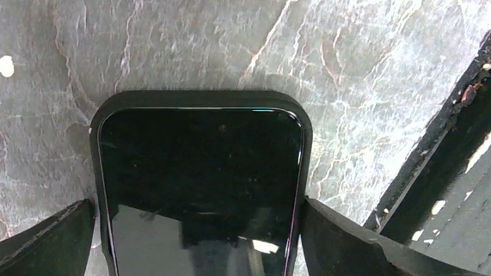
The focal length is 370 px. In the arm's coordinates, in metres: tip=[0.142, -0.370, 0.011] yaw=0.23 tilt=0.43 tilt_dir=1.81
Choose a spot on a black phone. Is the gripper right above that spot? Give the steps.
Black phone: at (201, 151)
Where the gripper would land: (196, 205)
Gap right in the picture ≈ 0.002 m
Gap up in the picture ≈ 0.028 m
Picture right, in the arm's axes = (cos(yaw), sin(yaw)) = (cos(0.23), sin(0.23)) = (0.974, 0.228)
Picture up, in the arm's axes = (-sin(yaw), cos(yaw)) = (-0.228, 0.974)
Move = gap right × picture right + gap up × picture up = 0.002 × (0.974, 0.228) + 0.028 × (-0.228, 0.974) = (-0.004, 0.028) m
New position = tip + move = (0.142, -0.370) + (-0.004, 0.028) = (0.138, -0.342) m
Distance to move = √((-0.004)² + 0.028²) = 0.028 m
Lined up (within 0.02 m)? 0.028 ≥ 0.02, so no
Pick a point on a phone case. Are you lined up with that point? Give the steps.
Phone case: at (231, 98)
Where the gripper would land: (196, 205)
Gap right in the picture ≈ 0.012 m
Gap up in the picture ≈ 0.046 m
Picture right, in the arm's axes = (cos(yaw), sin(yaw)) = (cos(0.23), sin(0.23)) = (0.974, 0.228)
Picture up, in the arm's axes = (-sin(yaw), cos(yaw)) = (-0.228, 0.974)
Move = gap right × picture right + gap up × picture up = 0.012 × (0.974, 0.228) + 0.046 × (-0.228, 0.974) = (0.001, 0.048) m
New position = tip + move = (0.142, -0.370) + (0.001, 0.048) = (0.143, -0.322) m
Distance to move = √(0.001² + 0.048²) = 0.048 m
Lined up (within 0.02 m)? 0.048 ≥ 0.02, so no
